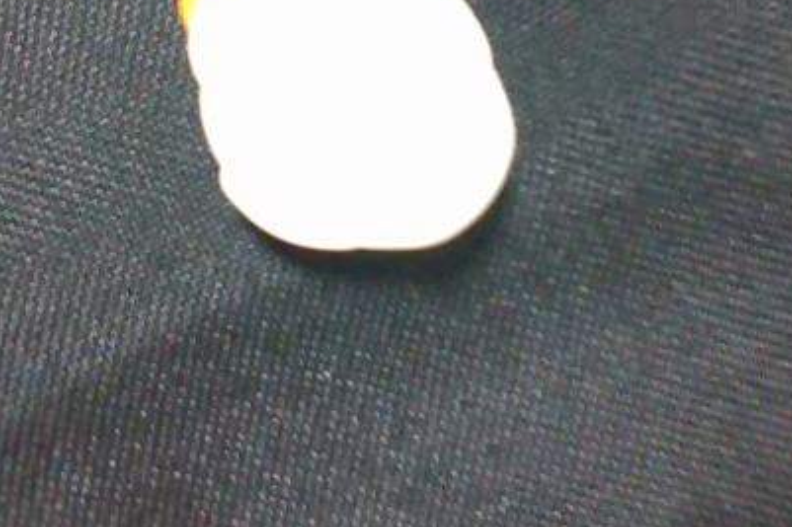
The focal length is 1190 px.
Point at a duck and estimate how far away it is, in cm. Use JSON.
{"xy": [358, 111], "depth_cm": 17.5}
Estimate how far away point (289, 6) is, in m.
0.176
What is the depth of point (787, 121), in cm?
19.4
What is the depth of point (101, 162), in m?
0.198
